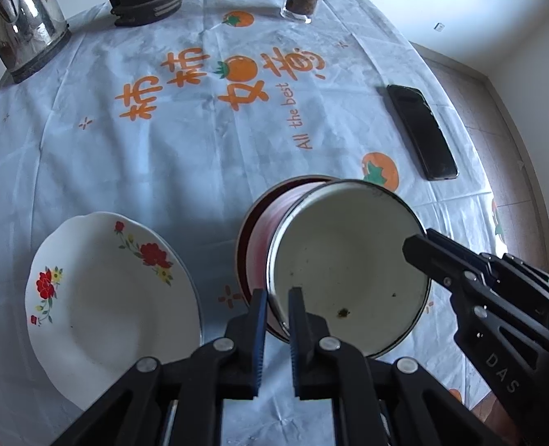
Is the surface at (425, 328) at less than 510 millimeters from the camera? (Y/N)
Y.

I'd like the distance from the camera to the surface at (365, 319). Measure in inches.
6.1 inches.

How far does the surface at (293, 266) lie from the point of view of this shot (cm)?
17.2 centimeters.

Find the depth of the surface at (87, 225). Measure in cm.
16.7 centimeters.

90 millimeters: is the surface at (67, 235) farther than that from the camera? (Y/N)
Y.

